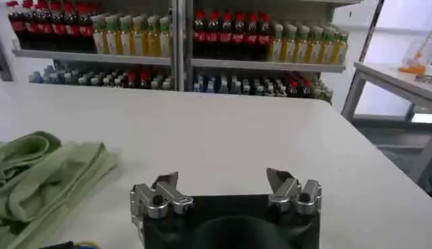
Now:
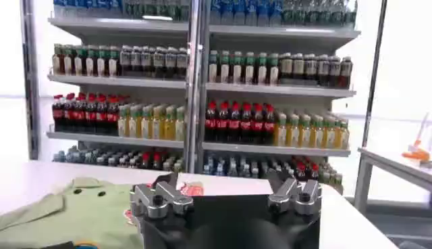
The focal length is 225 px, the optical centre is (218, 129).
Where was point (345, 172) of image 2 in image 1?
[336, 88]
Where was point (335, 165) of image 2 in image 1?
[327, 81]
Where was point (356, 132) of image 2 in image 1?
[355, 46]
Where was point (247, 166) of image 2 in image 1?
[238, 84]
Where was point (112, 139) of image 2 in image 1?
[90, 56]
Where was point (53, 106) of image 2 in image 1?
[10, 17]
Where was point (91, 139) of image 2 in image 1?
[66, 57]
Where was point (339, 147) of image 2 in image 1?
[334, 62]
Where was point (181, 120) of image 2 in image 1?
[166, 33]
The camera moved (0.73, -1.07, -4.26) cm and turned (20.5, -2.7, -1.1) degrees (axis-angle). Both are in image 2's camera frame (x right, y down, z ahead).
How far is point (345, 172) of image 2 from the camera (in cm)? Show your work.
Same point in image 1: (336, 88)
Lens distortion: small
Without the rotation = (336, 88) rotated by (-20.5, 2.7, 1.1) degrees = (350, 172)
Disparity in x = 350 − 345 = 5 px, too small to triangulate
Depth ≈ 183.5 cm
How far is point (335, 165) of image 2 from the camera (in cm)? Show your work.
Same point in image 1: (327, 81)
Lens distortion: small
Without the rotation = (327, 81) rotated by (-20.5, 2.7, 1.1) degrees = (339, 165)
Disparity in x = 339 − 335 = 4 px, too small to triangulate
Depth ≈ 181.8 cm
